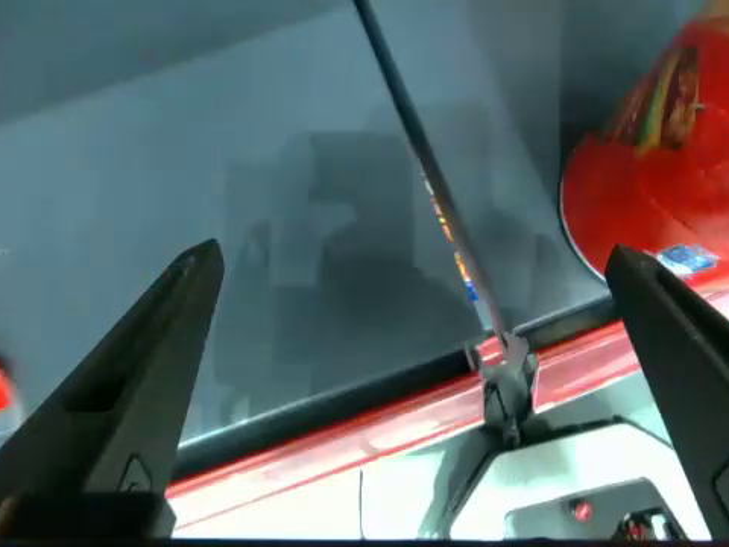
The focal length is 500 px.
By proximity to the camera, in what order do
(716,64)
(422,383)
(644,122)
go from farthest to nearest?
(422,383)
(644,122)
(716,64)

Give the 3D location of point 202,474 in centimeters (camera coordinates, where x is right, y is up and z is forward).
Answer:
(-5.3, -6.6, 16.3)

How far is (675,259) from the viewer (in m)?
0.132

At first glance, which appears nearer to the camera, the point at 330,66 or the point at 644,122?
the point at 644,122

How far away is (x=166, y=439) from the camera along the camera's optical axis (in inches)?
3.80

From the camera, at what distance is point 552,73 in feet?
0.597

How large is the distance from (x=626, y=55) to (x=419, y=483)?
0.952 meters

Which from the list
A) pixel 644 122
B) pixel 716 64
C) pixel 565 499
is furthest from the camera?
pixel 565 499

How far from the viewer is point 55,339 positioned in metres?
0.173

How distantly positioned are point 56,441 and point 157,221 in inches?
4.61

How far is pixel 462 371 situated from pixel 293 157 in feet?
0.318

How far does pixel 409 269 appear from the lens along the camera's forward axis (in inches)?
6.74

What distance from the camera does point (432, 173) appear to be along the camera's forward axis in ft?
0.593

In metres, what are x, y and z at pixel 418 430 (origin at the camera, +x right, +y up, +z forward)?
(0.020, -0.057, 0.178)

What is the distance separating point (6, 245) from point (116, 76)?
0.074 m

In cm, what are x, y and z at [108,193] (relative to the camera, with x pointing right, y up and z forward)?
(-9.3, 2.9, 18.4)

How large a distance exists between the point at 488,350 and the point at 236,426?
87mm

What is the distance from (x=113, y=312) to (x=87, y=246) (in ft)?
0.087

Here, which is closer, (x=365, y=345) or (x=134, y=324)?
(x=134, y=324)

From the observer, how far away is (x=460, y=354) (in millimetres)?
165

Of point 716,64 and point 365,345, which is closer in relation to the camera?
point 716,64

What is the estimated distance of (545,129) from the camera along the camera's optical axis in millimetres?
178

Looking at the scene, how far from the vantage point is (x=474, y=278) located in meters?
0.169
